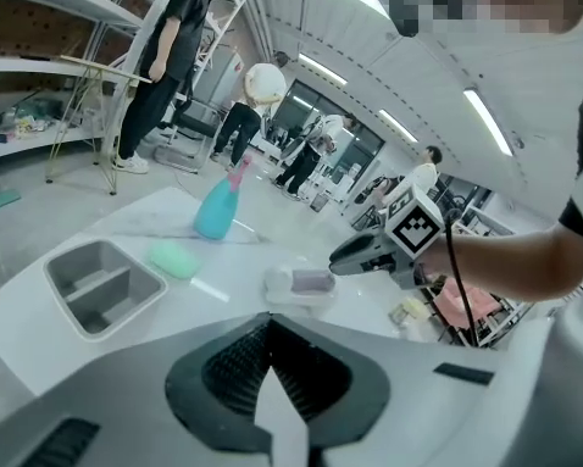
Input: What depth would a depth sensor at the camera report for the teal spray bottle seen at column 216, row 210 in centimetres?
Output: Maybe 35.3 cm.
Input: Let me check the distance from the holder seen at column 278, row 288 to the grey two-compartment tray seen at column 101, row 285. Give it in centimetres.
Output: ~27.8 cm
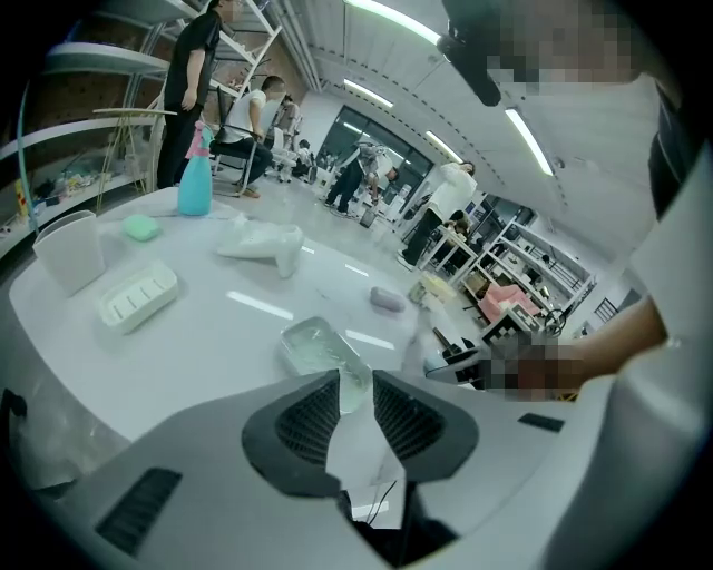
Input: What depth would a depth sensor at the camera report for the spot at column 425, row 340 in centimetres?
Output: Maybe 37.9 cm.
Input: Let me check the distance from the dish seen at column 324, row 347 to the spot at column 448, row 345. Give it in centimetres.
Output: ~33.5 cm
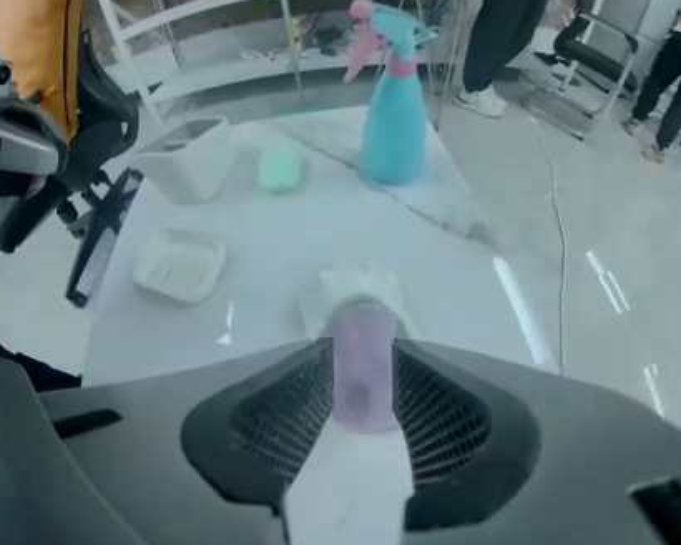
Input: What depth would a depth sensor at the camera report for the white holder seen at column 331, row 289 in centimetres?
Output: Maybe 19.6 cm.
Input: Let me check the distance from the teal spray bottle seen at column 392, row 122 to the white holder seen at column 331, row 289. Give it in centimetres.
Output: ~18.3 cm
